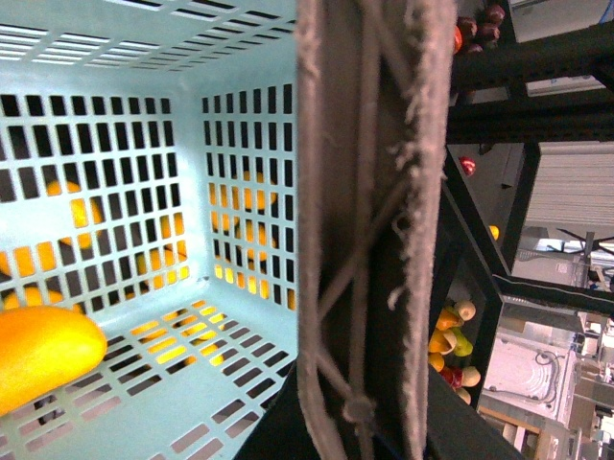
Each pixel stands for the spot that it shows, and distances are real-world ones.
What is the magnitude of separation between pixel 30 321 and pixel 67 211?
80 mm

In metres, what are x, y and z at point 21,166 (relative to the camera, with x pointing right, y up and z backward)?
(-0.189, 0.037, -0.253)

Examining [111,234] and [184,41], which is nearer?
[184,41]

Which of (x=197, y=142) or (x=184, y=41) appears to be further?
(x=197, y=142)

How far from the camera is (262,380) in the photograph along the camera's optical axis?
28.3cm

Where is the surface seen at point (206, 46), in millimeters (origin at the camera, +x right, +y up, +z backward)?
(-63, 110, -240)

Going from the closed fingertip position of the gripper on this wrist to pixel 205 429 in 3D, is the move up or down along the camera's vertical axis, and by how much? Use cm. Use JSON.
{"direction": "down", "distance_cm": 12.1}

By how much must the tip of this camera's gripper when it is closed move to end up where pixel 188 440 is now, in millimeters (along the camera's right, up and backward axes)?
(-88, -123, -149)

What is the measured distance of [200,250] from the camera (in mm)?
371

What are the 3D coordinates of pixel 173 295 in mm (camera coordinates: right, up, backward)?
(-127, -68, -360)

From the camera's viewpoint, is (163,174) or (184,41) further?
(163,174)

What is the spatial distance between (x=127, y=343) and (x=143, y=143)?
165mm

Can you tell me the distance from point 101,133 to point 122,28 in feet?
0.395

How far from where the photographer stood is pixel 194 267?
0.371m

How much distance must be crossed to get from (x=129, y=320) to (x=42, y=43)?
21.9 centimetres

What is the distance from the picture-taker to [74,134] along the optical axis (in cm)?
27.1

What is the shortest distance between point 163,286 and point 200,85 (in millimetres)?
180

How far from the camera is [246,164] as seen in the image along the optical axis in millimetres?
442

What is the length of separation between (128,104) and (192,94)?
0.173 feet

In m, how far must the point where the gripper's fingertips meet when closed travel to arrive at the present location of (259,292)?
0.253

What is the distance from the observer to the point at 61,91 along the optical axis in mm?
264

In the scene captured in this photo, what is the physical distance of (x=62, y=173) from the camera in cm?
27.1

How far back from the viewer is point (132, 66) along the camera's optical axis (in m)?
0.278

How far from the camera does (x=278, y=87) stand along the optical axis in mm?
270
